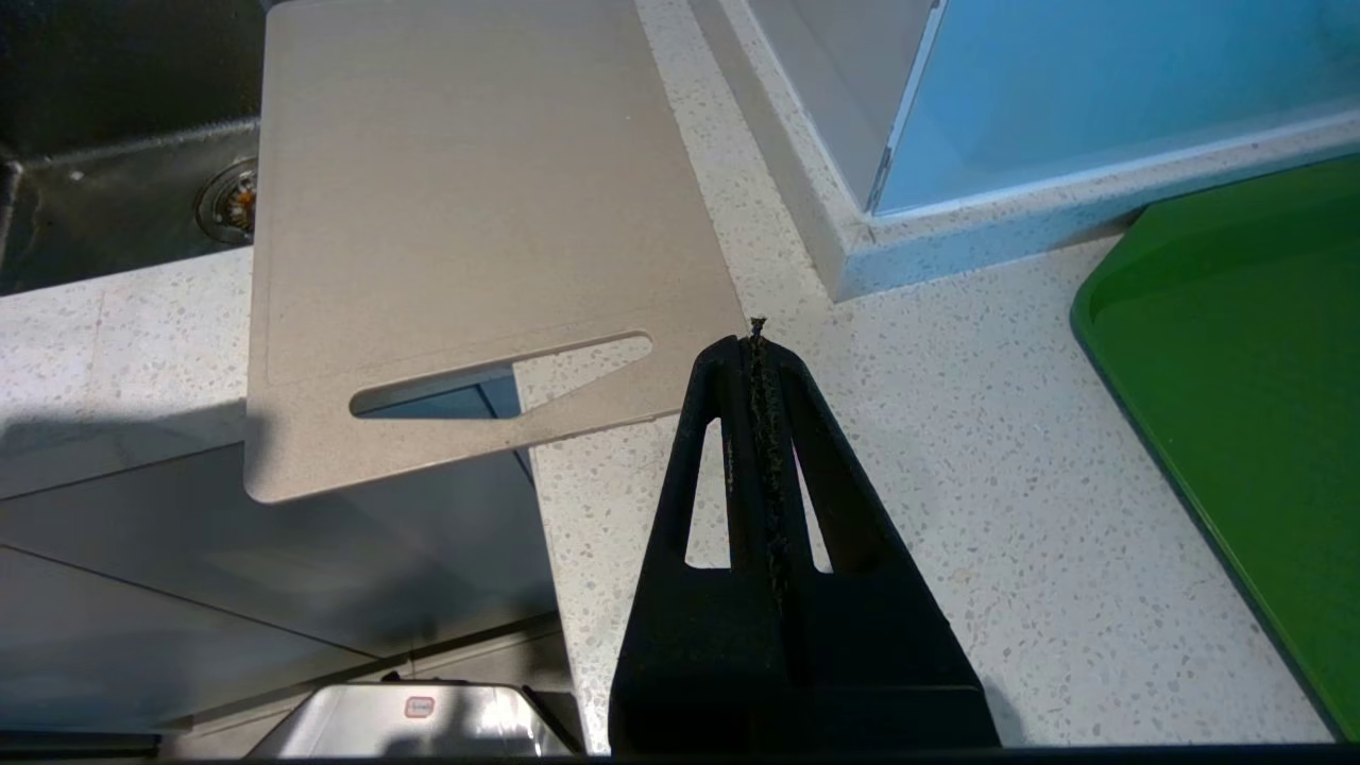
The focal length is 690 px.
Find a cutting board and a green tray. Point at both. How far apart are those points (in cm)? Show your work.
Cutting board: at (483, 226), depth: about 39.1 cm
Green tray: at (1216, 311), depth: about 36.9 cm
Difference in the image plane: about 40.6 cm
Depth difference = 39.1 - 36.9 = 2.2 cm
Straight-line distance = sqrt(difference in the image plane^2 + depth difference^2) = sqrt(40.6^2 + 2.2^2) = 40.7 cm
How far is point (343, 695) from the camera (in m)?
0.88
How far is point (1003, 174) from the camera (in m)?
0.34
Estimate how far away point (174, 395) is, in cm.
34.9
